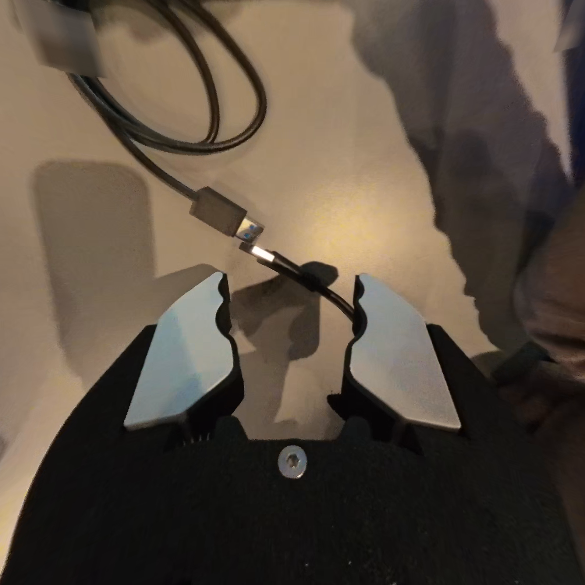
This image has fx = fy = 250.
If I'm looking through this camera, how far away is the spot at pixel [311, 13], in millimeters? Around 122 mm
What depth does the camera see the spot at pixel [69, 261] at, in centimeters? Around 13.1 cm
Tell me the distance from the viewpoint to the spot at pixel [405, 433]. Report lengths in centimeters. Around 6.0 cm
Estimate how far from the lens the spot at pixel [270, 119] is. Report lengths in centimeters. Around 13.1 cm
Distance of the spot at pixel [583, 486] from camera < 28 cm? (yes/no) Yes
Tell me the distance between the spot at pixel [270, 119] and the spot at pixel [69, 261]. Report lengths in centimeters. Around 13.1 cm
